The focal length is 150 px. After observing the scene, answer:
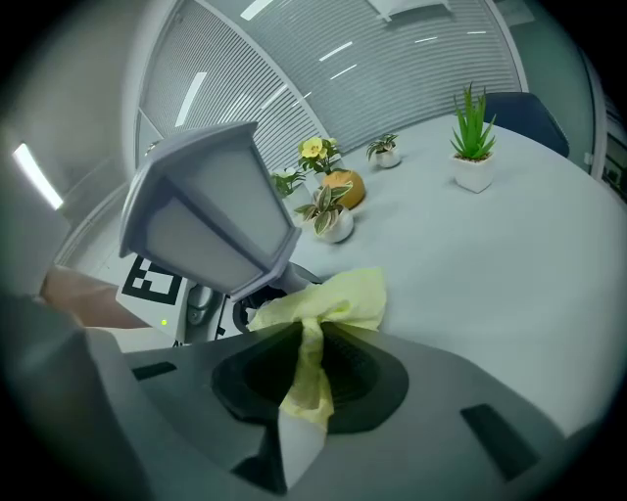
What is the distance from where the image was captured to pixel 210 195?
0.038m

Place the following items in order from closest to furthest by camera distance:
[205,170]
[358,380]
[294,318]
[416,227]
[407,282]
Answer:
[205,170] < [358,380] < [294,318] < [407,282] < [416,227]

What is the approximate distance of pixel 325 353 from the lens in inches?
3.75

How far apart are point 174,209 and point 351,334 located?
10.2cm

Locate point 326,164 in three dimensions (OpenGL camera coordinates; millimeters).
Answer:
(40, 210, -340)

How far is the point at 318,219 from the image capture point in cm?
19.1

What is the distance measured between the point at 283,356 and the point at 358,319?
64 mm

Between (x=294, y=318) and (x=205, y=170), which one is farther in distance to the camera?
(x=294, y=318)

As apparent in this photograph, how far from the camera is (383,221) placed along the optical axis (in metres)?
0.207

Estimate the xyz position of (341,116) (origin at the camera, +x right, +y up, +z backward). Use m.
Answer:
(0.147, 0.631, -0.561)

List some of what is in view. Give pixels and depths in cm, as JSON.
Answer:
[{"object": "bunched yellow cloth", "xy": [323, 304], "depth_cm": 11.1}, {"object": "shade", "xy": [211, 210], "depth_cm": 3.8}]

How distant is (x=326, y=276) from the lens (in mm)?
202

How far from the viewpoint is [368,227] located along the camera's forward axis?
21.8 centimetres

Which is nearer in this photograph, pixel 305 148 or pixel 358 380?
pixel 358 380

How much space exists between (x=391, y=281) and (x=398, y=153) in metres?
0.309

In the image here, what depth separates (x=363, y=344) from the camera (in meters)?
0.066

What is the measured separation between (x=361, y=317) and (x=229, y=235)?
0.112 m

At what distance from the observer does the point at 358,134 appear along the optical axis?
601 millimetres
